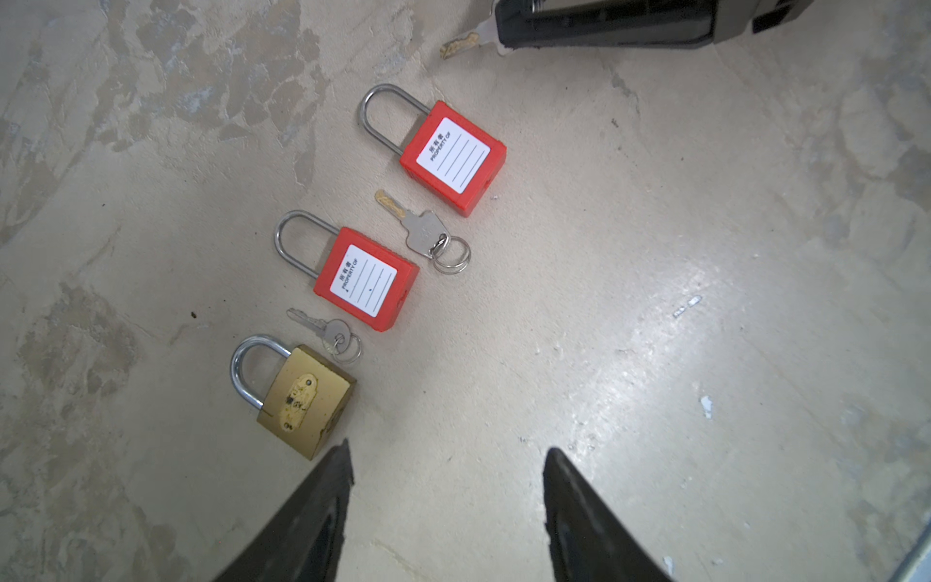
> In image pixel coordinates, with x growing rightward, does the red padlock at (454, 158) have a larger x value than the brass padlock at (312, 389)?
yes
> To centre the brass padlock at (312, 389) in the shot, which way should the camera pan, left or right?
left
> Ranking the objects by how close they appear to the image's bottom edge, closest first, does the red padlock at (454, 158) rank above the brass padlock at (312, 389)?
no
